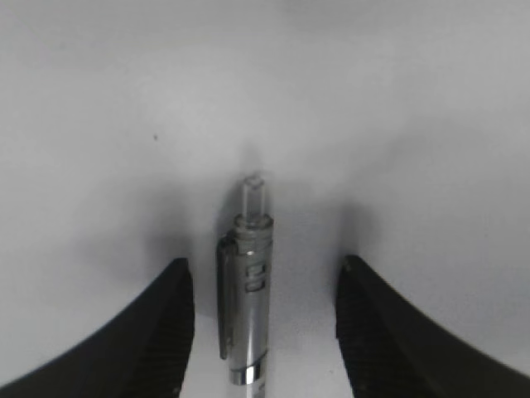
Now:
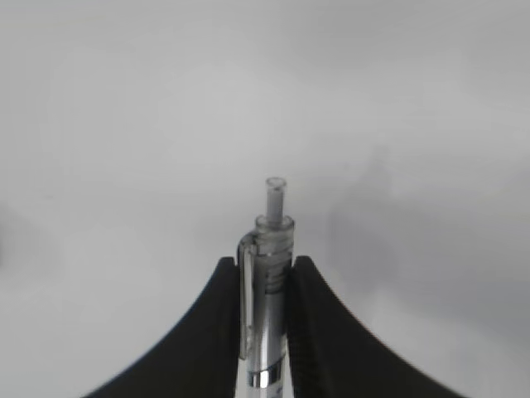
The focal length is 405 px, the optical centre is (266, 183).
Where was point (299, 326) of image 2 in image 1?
on the gripper
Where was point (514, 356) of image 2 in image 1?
[462, 323]
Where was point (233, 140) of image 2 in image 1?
[17, 145]
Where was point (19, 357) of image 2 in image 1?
out of view
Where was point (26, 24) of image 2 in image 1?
out of view
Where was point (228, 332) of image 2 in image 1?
on the gripper
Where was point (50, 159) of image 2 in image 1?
out of view
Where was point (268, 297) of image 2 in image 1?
moved
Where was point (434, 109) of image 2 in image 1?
[269, 29]
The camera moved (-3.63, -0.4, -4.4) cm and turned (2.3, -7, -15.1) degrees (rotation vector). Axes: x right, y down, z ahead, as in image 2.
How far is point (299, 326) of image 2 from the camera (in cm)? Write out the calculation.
Match in image 1: it moves with the camera, so can't triangulate
Estimated depth ≈ 9.2 cm
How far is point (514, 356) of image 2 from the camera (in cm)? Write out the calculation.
Match in image 1: (462, 323)
Lens distortion: small
Without the rotation = (462, 323) rotated by (-2.3, 7, 15.1) degrees = (480, 408)
Disparity in y = 408 - 356 = 52 px
Pixels from centre = 408 - 183 = 225 px
Depth = (focal length × move down - pixels from centre × move ahead) / disparity = (405 × (-0.4) - 225 × (-4.4)) / 52 = (-162 - (-990)) / 52 = 828 / 52 = 15.9 cm
